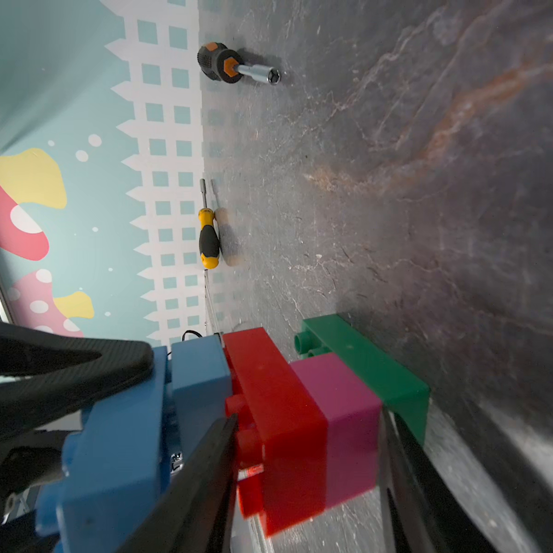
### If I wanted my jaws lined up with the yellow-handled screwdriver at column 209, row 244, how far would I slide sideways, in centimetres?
Left by 15.6 centimetres

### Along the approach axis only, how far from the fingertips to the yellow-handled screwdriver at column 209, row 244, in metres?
0.401 metres

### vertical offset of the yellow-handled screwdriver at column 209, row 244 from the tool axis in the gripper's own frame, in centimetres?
Down by 10.5 centimetres

